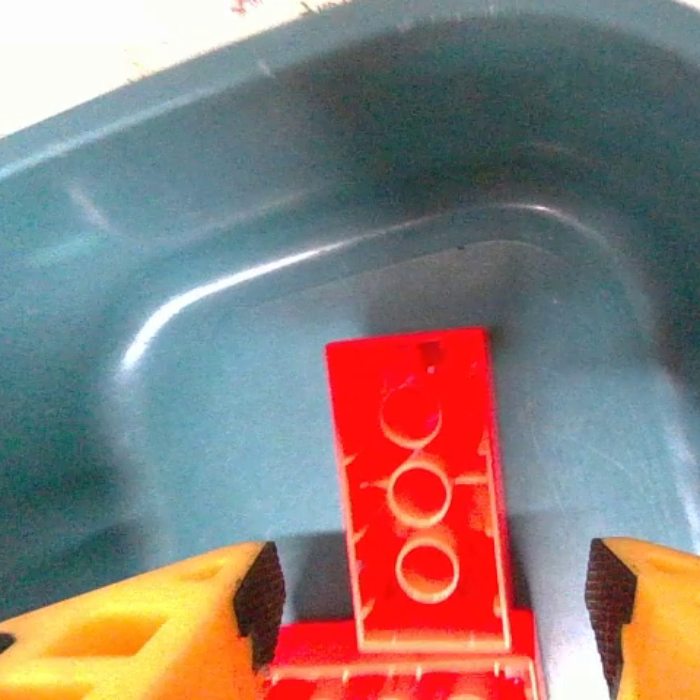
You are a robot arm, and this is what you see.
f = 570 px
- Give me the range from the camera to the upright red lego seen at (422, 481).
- 0.113 meters
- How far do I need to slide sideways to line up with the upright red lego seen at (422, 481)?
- 0.002 meters to the left
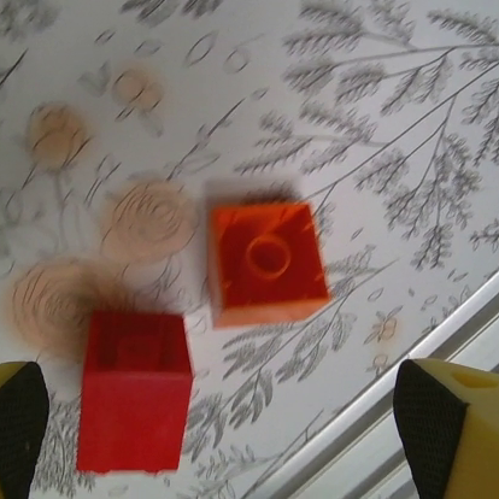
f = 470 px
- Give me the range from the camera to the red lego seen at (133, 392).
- 0.133 meters
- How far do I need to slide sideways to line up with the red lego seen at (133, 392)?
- 0.025 meters to the left
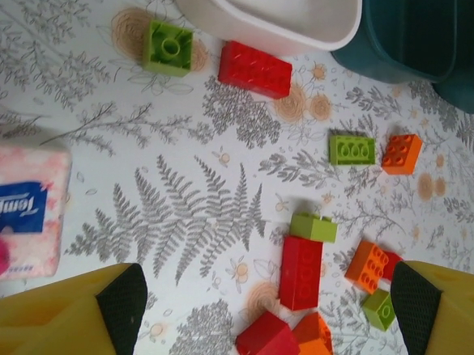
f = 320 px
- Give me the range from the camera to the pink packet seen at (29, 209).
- 0.174 meters
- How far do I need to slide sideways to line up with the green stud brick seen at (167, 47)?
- 0.073 meters to the left
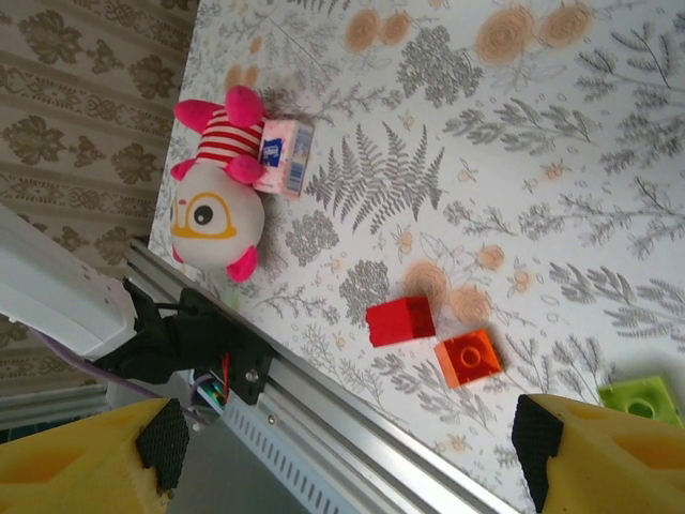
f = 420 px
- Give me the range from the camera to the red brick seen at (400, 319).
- 0.306 meters
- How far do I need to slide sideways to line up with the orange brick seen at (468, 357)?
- 0.083 meters to the right
